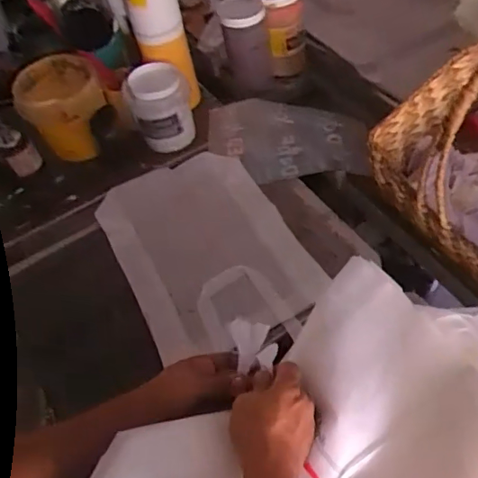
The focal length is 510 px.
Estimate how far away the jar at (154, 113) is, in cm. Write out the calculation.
Edge pixels: (142, 64), (182, 150)
True span ≈ 18.0 cm
Span in pixels = √((182 − 142)² + (150 − 64)²) = 95 px
Distance = focal length × true span / span in pixels = 510 × 18.0 / 95 = 96.6 cm
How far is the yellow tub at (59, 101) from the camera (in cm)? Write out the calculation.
Edge pixels: (64, 53), (64, 161)
True span ≈ 20.5 cm
Span in pixels = 161 − 53 = 108 px
Distance = focal length × true span / span in pixels = 510 × 20.5 / 108 = 96.8 cm
